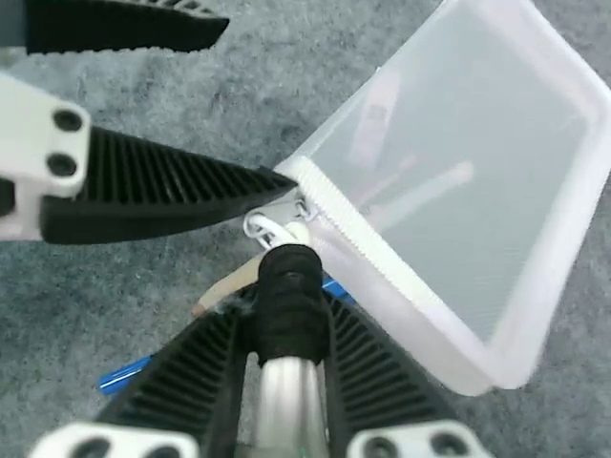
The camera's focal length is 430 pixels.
Seen from the camera, the spot at (x=163, y=33) lies at a depth of 14.6 cm.
Seen from the camera, the spot at (x=205, y=412) lies at a depth of 8.3 cm.
Seen from the camera, the spot at (x=582, y=262) lies at a depth of 26.9 cm.
